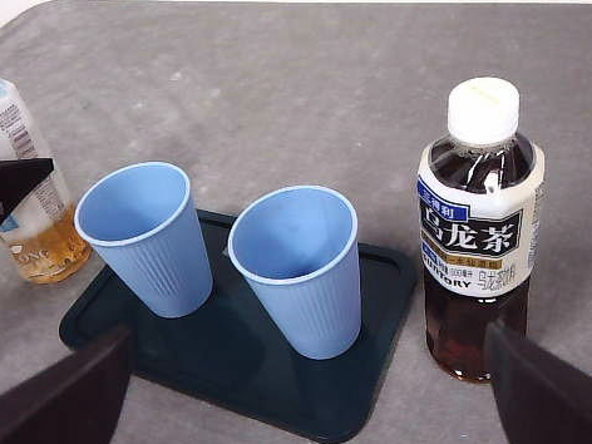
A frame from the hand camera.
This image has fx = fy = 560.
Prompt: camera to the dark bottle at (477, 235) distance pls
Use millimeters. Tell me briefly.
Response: The range from the camera to the dark bottle at (477, 235) is 272mm.

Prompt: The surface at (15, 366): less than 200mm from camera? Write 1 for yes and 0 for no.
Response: 0

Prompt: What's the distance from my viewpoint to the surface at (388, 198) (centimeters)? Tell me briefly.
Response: The surface at (388, 198) lies at roughly 50.5cm from the camera.

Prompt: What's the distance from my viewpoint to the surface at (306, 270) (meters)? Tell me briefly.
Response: Along the camera's viewing axis, the surface at (306, 270) is 0.425m out.

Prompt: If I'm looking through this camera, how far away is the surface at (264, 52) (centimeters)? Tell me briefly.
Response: Along the camera's viewing axis, the surface at (264, 52) is 72.1cm out.

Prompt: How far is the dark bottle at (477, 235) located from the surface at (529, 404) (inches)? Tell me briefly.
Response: The dark bottle at (477, 235) and the surface at (529, 404) sit about 7.1in from each other.

